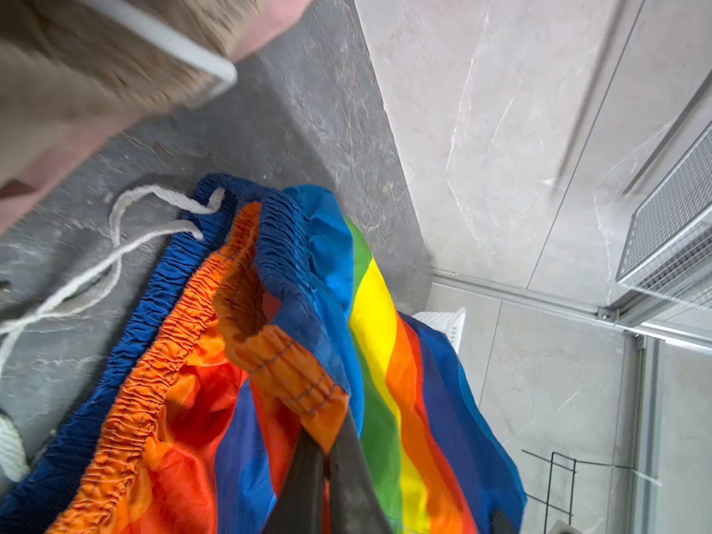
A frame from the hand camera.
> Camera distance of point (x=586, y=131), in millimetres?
That's 363 mm.
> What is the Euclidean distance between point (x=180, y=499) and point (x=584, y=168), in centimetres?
I get 52.1 cm.
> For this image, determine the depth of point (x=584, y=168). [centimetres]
Close to 41.2 cm.
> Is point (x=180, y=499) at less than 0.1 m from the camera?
No.
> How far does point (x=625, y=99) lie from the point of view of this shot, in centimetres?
Estimated at 31.8 cm.
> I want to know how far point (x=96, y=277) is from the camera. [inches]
Roughly 5.3 in.
